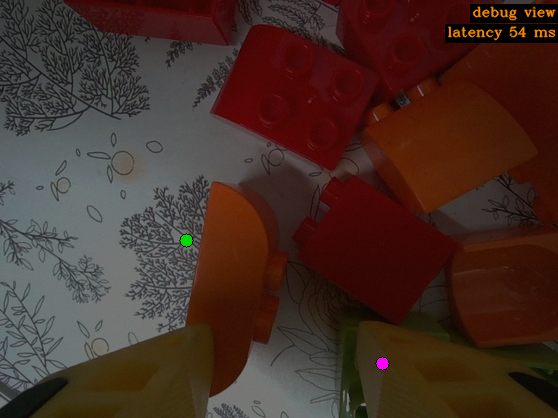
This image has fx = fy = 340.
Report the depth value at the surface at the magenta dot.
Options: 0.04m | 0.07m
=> 0.07m
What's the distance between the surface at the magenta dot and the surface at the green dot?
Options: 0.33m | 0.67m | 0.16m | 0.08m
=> 0.08m
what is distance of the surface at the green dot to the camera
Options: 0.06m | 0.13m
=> 0.13m
